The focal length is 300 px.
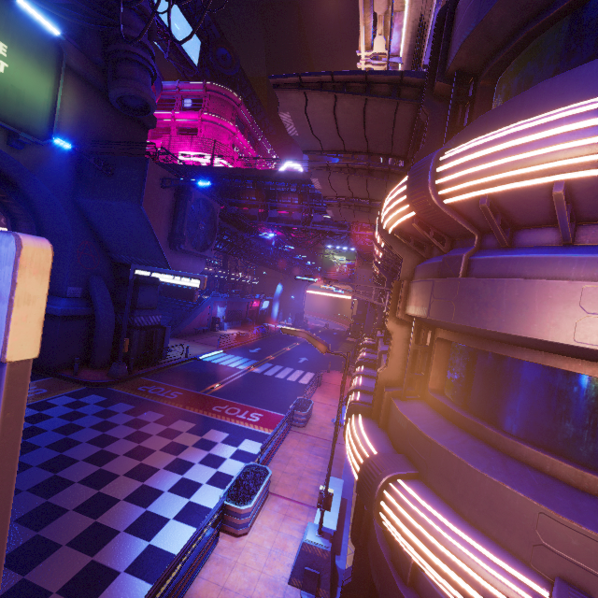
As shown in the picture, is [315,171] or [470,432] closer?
[470,432]

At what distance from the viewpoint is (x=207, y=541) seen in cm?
762

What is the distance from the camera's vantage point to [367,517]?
6.05 m

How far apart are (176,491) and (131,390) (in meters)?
9.73

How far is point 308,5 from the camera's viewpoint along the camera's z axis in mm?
63656

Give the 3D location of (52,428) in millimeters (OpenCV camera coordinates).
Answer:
(-10441, 5488, 12680)

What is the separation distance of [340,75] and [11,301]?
27.3 ft

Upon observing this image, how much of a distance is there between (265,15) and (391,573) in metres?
91.2

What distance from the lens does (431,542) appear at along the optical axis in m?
3.48

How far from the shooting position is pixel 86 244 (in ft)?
64.1

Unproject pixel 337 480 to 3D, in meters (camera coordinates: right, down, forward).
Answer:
(1.38, 6.47, 10.64)

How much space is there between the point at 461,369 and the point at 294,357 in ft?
96.7

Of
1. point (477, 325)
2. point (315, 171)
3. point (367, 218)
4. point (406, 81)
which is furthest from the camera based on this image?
point (367, 218)

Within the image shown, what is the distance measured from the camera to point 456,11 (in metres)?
5.73

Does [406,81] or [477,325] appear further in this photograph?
[406,81]

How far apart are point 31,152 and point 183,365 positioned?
16297mm

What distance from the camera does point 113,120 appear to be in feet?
65.6

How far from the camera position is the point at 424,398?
18.4ft

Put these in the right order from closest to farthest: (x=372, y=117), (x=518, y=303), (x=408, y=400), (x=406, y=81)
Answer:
(x=518, y=303) → (x=408, y=400) → (x=406, y=81) → (x=372, y=117)

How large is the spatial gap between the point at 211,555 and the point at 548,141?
10705mm

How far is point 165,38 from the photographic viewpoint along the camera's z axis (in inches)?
1672

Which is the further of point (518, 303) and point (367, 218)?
point (367, 218)

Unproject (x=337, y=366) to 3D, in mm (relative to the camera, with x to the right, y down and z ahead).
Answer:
(4219, 7370, 32531)
